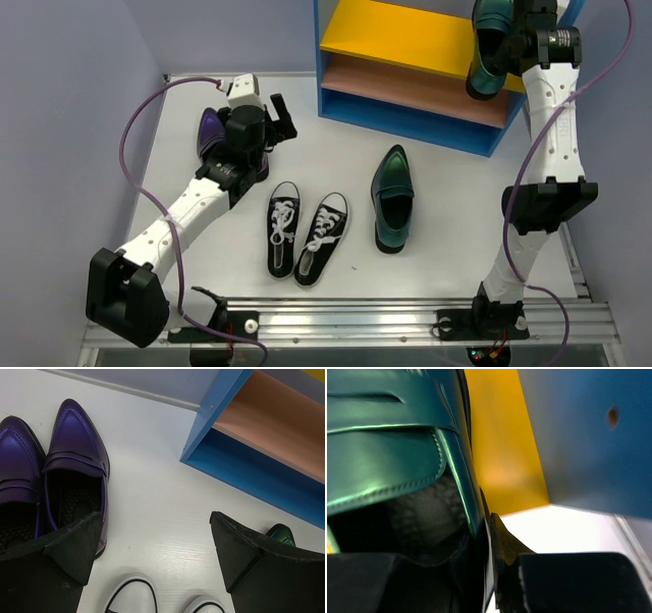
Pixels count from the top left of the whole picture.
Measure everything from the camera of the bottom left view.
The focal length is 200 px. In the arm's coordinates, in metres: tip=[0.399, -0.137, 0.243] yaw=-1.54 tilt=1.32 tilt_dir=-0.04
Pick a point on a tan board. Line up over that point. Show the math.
Tan board: pixel (274, 425)
Spot straight below the gripper: (125, 554)
Offset right in the image: about 0.240 m
Offset up in the image: about 0.216 m
Image right, in the arm's axes = (cos(yaw), sin(yaw)) = (cos(-1.54), sin(-1.54)) = (0.031, -1.000)
Image up, in the arm's axes = (-sin(yaw), cos(yaw)) = (1.000, 0.031)
Move = offset right * image right + offset up * image up = 0.240 * (0.031, -1.000) + 0.216 * (1.000, 0.031) = (0.223, -0.233) m
Goal = tip + move = (0.399, -0.137) + (0.223, -0.233) = (0.622, -0.370) m
Length of the move = sqrt(0.223^2 + (-0.233)^2) = 0.323 m
Already lined up (within 0.02 m)? 0.323 >= 0.02, so no
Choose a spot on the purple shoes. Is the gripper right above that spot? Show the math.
Purple shoes: pixel (51, 470)
Spot straight below the gripper: (125, 554)
Offset right in the image: about -0.124 m
Offset up in the image: about 0.104 m
Image right, in the arm's axes = (cos(yaw), sin(yaw)) = (cos(-1.54), sin(-1.54)) = (0.031, -1.000)
Image up, in the arm's axes = (-sin(yaw), cos(yaw)) = (1.000, 0.031)
Move = offset right * image right + offset up * image up = -0.124 * (0.031, -1.000) + 0.104 * (1.000, 0.031) = (0.100, 0.127) m
Goal = tip + move = (0.399, -0.137) + (0.100, 0.127) = (0.499, -0.010) m
Length of the move = sqrt(0.100^2 + 0.127^2) = 0.162 m
Lined up (within 0.02 m)? 0.162 >= 0.02, so no
